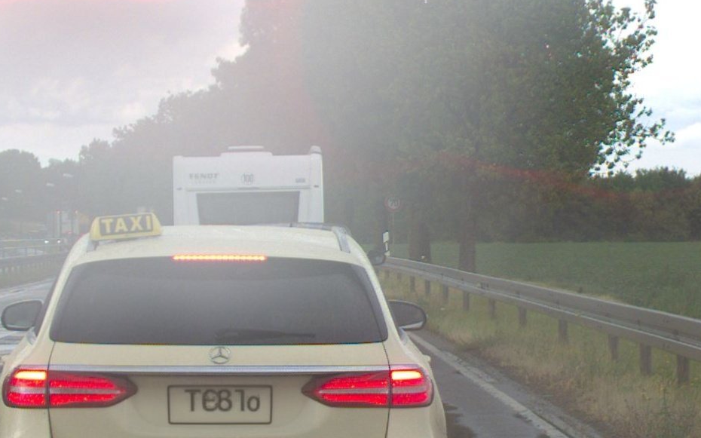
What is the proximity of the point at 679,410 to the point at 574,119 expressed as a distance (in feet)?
178

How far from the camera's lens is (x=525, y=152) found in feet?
249

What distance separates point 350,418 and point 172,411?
657 mm

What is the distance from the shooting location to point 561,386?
2307cm

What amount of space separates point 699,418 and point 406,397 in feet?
26.0

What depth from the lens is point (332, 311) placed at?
9.65m

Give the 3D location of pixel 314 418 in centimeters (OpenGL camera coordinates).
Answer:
(-13, -73, -956)

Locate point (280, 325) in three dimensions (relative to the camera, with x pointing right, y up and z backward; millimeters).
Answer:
(-261, -391, -9550)

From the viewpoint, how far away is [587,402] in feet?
68.0

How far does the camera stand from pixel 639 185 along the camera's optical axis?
71.4 metres

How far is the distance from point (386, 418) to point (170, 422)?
798 mm

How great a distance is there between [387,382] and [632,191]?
62366 millimetres

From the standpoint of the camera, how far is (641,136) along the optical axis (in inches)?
2826

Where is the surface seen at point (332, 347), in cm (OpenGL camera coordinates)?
(-7, -48, -963)

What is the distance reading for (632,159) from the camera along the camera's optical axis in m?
72.1

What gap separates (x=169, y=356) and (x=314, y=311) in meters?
0.56

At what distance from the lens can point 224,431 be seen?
9.49 m

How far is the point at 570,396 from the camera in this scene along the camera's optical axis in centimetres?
2173
